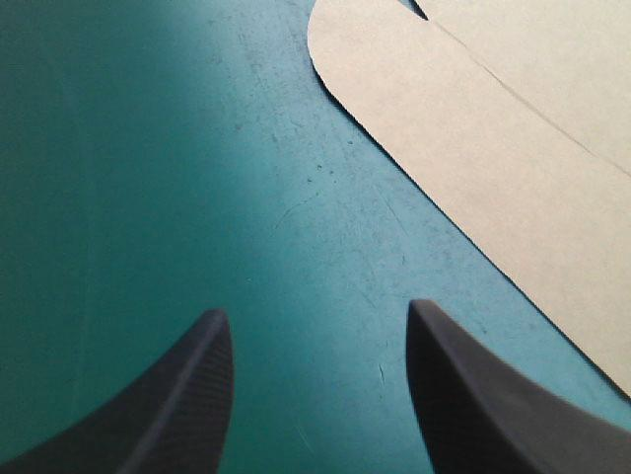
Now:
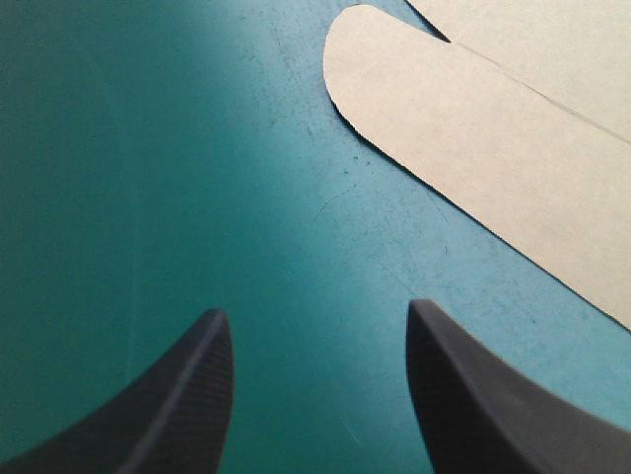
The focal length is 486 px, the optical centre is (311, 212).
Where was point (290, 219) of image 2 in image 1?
[251, 226]
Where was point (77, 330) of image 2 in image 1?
[26, 335]
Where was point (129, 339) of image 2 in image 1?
[81, 345]
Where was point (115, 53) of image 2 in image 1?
[78, 51]
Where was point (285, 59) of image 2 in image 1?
[252, 65]
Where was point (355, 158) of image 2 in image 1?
[319, 167]
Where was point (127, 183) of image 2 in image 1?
[85, 184]
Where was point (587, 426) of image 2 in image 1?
on the gripper
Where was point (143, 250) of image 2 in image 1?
[99, 253]
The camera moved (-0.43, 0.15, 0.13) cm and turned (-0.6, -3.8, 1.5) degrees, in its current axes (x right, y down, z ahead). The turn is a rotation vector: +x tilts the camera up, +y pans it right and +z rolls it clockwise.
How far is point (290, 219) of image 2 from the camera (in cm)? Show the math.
In image 1: (251, 226)
Lens distortion: small
Corrected for the turn = (251, 226) rotated by (0.6, 3.8, -1.5) degrees = (284, 222)
Disparity in x = 284 - 290 = -6 px, too small to triangulate
Estimated depth ≈ 34.1 cm
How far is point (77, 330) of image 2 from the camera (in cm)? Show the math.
In image 1: (26, 335)
Lens distortion: small
Corrected for the turn = (26, 335) rotated by (0.6, 3.8, -1.5) degrees = (71, 332)
Disparity in x = 71 - 77 = -6 px, too small to triangulate
Estimated depth ≈ 34.0 cm
